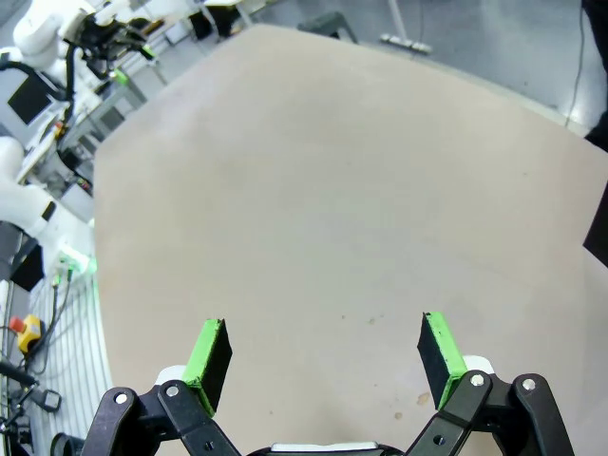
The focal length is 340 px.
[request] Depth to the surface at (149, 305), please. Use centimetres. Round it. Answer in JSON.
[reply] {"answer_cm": 40}
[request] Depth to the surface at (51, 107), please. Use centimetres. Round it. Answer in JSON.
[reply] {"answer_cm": 231}
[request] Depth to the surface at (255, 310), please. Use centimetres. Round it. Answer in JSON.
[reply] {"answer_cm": 33}
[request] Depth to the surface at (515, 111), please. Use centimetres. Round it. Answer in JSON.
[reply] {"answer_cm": 34}
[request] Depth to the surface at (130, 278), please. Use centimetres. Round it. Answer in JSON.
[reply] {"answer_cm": 45}
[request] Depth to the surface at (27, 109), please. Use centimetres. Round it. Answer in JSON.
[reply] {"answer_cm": 222}
